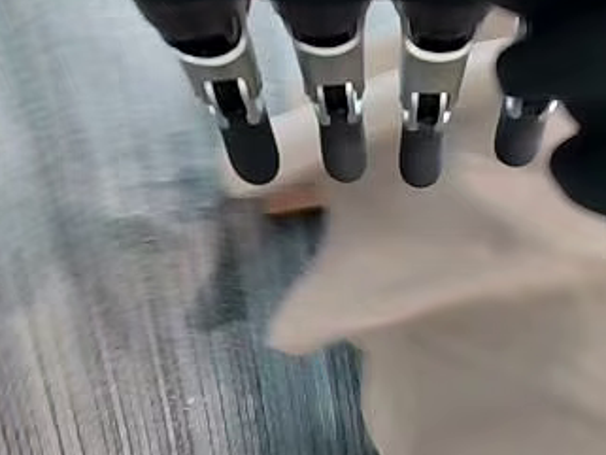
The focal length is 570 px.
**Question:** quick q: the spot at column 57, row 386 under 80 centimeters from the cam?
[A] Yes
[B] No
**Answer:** [A] Yes

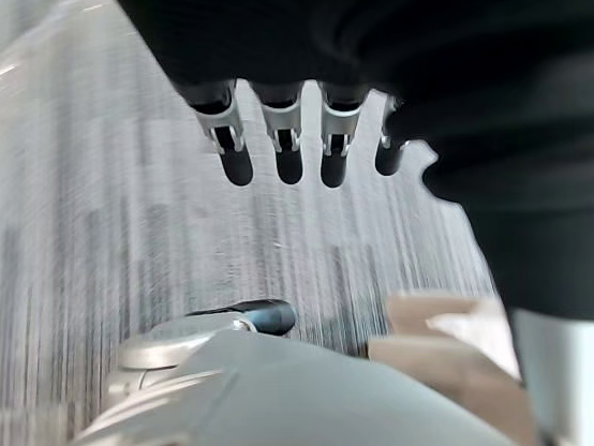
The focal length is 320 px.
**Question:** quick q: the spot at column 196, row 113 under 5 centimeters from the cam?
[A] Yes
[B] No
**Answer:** [B] No

